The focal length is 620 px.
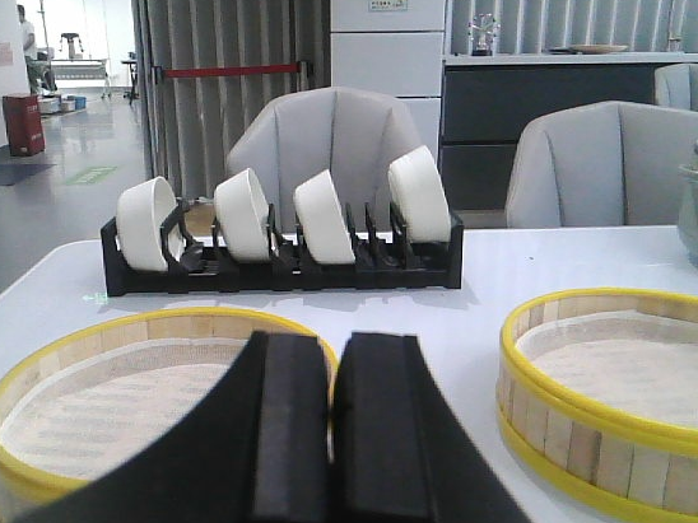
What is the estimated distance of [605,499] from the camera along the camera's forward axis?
14.96 inches

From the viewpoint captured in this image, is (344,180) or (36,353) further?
(344,180)

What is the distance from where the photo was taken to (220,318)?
509mm

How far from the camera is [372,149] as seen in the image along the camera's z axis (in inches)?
60.88

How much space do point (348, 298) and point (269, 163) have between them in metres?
0.919

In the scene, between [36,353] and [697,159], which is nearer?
[36,353]

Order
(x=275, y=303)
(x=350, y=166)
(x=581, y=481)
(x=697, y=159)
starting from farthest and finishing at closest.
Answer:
1. (x=350, y=166)
2. (x=697, y=159)
3. (x=275, y=303)
4. (x=581, y=481)

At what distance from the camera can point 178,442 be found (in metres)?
0.081

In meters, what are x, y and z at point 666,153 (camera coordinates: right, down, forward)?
(0.553, -0.189, 1.106)

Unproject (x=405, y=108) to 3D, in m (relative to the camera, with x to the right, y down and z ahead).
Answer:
(0.141, -0.381, 1.547)

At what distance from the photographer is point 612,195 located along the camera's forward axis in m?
1.124

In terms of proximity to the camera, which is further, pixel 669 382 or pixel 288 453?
pixel 669 382

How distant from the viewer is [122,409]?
441mm

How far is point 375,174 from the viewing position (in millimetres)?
1542

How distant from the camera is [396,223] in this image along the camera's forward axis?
2.572 ft

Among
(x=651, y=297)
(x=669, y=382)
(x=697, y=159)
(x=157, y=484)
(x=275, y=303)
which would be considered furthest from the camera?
(x=697, y=159)

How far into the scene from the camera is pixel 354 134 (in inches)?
61.83

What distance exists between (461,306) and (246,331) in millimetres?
267

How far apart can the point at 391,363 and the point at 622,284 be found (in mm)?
705

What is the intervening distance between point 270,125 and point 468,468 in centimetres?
153.1

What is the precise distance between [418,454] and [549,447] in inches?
13.95

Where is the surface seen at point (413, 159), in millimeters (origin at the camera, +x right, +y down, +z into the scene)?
(75, -119, 724)

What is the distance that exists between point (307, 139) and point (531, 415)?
1.263m
